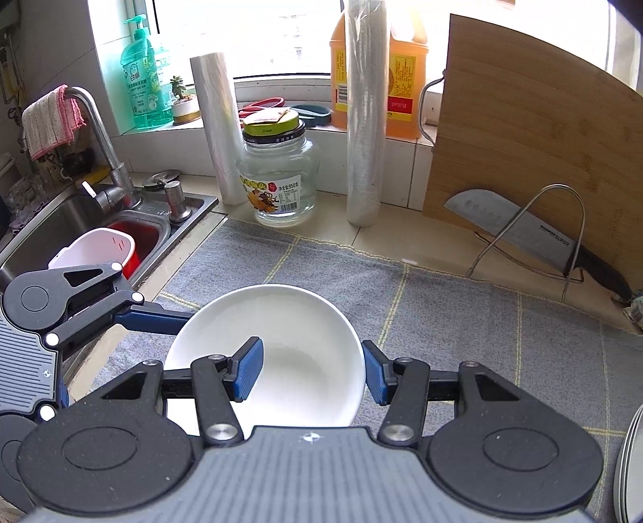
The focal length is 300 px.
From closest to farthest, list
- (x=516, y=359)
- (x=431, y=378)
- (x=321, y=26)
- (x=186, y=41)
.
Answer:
1. (x=431, y=378)
2. (x=516, y=359)
3. (x=321, y=26)
4. (x=186, y=41)

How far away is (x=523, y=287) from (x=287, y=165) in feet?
1.118

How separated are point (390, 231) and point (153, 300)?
0.327 m

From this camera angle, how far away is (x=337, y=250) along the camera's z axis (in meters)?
0.374

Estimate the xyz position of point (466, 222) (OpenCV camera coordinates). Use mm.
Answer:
(181, -63, 314)

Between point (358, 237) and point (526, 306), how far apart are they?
24.1 centimetres

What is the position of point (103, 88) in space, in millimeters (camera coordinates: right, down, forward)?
(-482, -434, 462)

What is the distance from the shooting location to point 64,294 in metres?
0.123

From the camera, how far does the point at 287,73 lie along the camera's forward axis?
0.482 m

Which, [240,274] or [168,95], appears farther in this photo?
[168,95]

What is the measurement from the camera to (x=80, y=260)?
43.7 centimetres

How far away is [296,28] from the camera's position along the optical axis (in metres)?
0.415

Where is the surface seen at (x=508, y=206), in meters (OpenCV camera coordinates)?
(0.218, -0.077, 0.274)

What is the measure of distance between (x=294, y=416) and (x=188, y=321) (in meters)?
0.077

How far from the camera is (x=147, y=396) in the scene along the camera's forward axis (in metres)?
0.065

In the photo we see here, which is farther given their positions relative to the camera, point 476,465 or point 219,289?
point 219,289

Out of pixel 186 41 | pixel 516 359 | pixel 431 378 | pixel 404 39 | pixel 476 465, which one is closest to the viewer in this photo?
pixel 476 465

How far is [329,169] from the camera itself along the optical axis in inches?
17.53

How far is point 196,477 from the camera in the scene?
0.137 ft

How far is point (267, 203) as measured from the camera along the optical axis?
393mm

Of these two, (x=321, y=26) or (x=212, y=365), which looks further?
(x=321, y=26)

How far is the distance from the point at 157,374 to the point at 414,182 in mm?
415

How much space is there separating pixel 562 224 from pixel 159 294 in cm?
49.8
